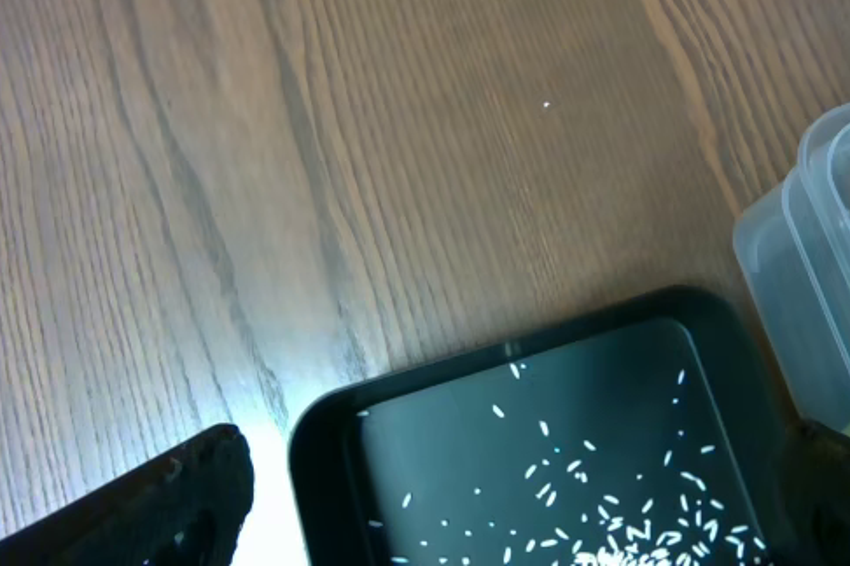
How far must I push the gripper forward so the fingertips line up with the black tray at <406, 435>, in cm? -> 12.4 cm
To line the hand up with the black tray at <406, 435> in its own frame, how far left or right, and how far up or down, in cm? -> Left by 4.6 cm and down by 11.5 cm
